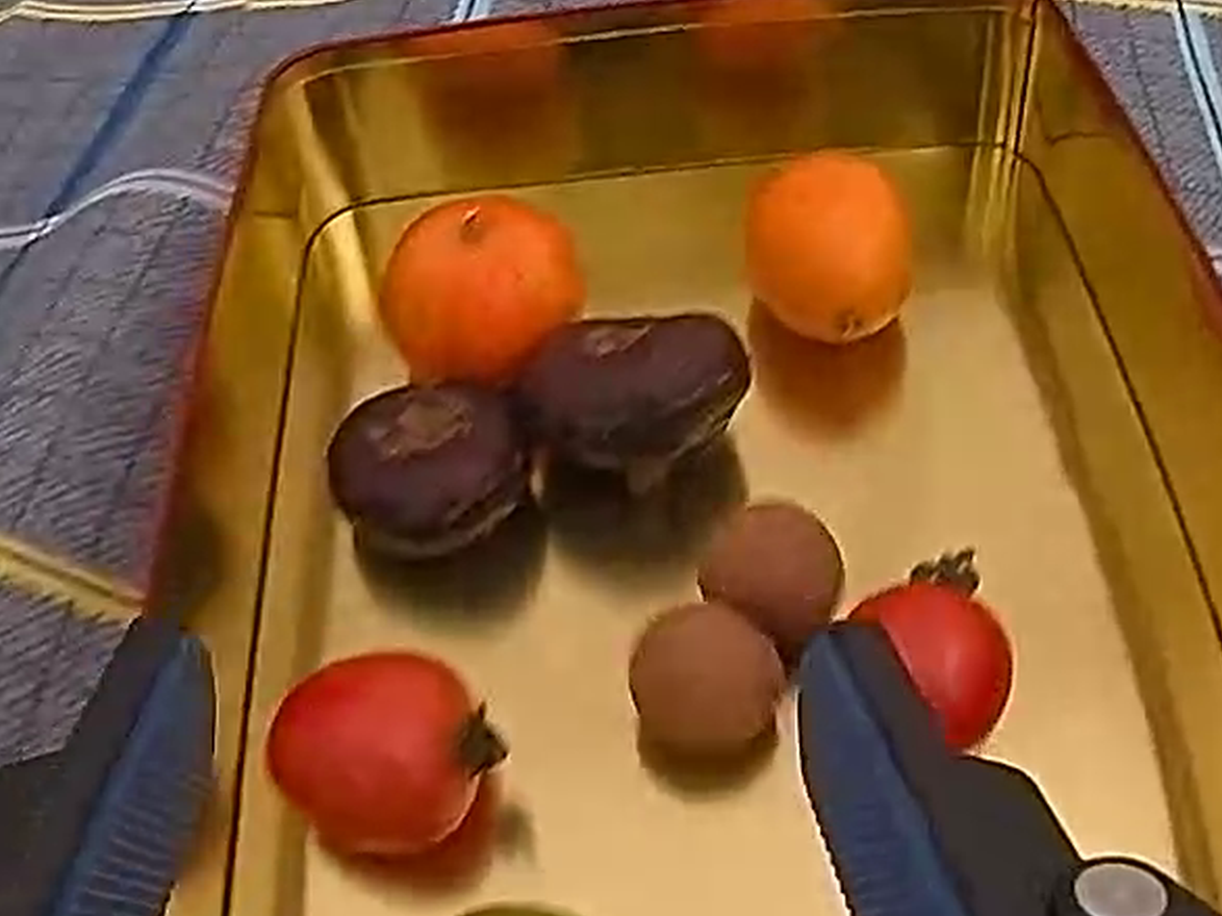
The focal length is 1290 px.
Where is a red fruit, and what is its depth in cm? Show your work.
Pixel: (379, 740)
Edges: (319, 670), (451, 834)
Size in pixels = √((451 - 319)² + (834 - 670)²) = 211 px
True size ≈ 3.3 cm
Distance from the camera = focal length × true size / size in pixels = 1290 × 3.3 / 211 = 20.2 cm
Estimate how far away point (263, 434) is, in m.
0.25
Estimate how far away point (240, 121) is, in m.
0.34
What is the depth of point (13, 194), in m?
0.34
